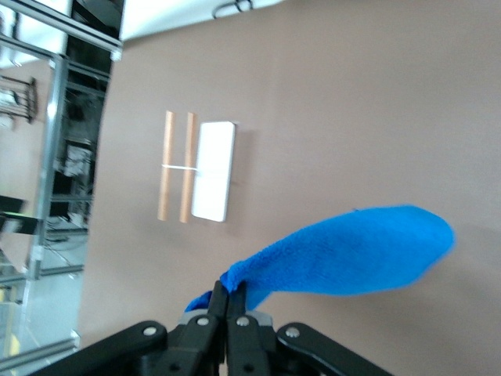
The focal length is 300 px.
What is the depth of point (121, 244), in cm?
102.9
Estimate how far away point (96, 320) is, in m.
1.11
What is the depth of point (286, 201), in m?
0.63
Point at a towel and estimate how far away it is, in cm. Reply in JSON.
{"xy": [351, 251], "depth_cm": 18.0}
